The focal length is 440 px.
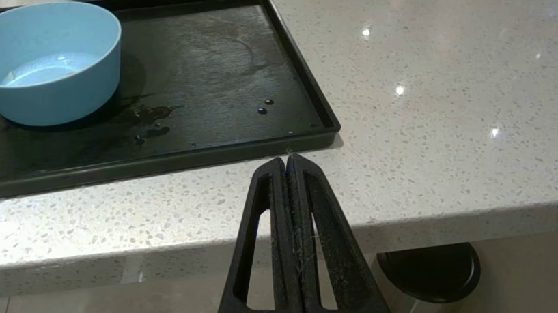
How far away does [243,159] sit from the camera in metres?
0.318

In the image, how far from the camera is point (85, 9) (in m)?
0.373

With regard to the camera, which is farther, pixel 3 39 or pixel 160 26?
pixel 160 26

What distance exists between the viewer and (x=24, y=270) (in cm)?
24.9

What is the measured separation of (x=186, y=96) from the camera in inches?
14.39

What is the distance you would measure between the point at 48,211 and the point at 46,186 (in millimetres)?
18

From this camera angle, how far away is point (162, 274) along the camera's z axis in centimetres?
26.8

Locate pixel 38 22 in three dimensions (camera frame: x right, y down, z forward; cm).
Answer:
(-20.7, -11.5, 37.4)

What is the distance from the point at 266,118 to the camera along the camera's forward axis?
0.349 meters

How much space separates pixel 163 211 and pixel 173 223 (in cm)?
1.2

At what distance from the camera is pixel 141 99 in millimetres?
359

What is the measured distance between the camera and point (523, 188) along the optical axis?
0.315 m

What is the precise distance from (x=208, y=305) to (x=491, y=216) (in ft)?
3.116

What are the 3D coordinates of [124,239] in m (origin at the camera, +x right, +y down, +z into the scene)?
(-0.096, 0.052, 0.265)

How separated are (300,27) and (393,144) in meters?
0.180

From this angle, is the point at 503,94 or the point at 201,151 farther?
the point at 503,94

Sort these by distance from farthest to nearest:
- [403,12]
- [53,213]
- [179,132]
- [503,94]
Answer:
[403,12], [503,94], [179,132], [53,213]
